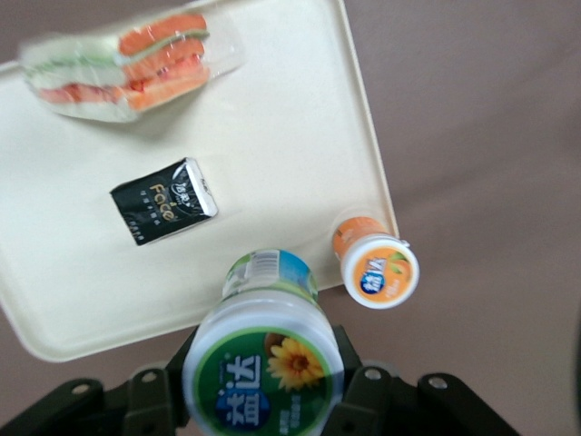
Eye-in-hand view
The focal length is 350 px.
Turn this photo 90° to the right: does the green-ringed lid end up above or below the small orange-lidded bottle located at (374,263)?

above

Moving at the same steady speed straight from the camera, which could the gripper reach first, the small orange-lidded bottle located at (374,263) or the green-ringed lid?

the green-ringed lid

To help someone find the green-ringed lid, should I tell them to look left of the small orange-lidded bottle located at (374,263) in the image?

yes

